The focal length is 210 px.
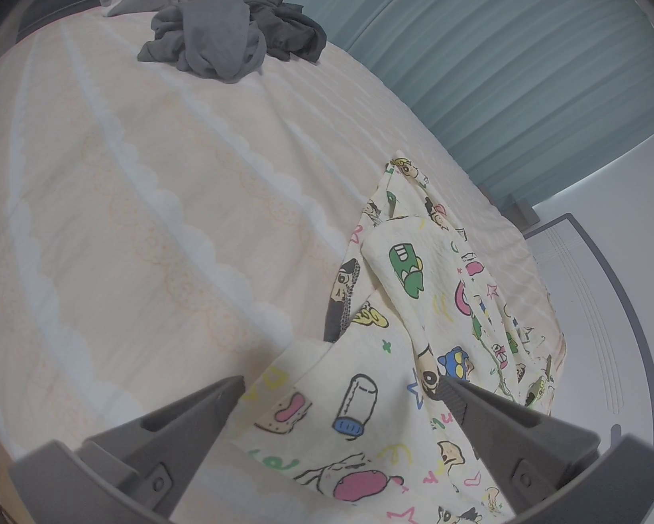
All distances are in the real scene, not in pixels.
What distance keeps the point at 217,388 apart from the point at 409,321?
123mm

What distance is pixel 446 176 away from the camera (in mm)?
542

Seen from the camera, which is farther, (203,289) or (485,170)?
(485,170)

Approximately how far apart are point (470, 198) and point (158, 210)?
34.09 inches

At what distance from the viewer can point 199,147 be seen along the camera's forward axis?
4.96 inches

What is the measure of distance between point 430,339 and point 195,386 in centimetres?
16.9

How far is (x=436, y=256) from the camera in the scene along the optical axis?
0.175m

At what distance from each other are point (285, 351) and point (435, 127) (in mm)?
1603

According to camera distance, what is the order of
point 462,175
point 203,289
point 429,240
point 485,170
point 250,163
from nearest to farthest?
point 203,289 < point 250,163 < point 429,240 < point 462,175 < point 485,170

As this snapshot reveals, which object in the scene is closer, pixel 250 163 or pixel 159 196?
pixel 159 196

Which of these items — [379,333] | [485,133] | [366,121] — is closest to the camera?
[379,333]

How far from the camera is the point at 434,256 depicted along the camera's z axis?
17.5cm

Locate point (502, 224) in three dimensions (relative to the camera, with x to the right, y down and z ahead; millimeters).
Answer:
(691, -160, 649)

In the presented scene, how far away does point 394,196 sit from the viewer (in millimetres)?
242

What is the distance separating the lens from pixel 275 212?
0.137 metres

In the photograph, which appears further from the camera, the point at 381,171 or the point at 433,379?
the point at 381,171

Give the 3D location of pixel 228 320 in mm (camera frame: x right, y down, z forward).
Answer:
(-48, 28, 93)

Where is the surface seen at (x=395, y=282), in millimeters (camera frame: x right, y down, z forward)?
(51, 15, 148)

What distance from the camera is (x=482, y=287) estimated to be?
0.837ft

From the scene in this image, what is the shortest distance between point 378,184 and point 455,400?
227mm

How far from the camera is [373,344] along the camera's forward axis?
11.2 cm

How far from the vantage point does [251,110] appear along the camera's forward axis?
0.573 feet

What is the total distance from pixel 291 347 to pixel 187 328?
0.168ft
